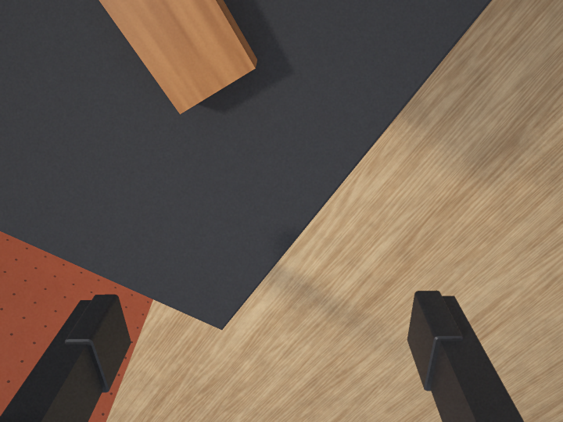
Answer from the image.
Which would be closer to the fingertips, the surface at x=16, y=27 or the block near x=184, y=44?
the block near x=184, y=44
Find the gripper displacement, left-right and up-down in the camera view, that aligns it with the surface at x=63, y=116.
9.9 cm to the left / 5.2 cm up
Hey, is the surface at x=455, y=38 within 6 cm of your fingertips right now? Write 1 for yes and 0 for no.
0
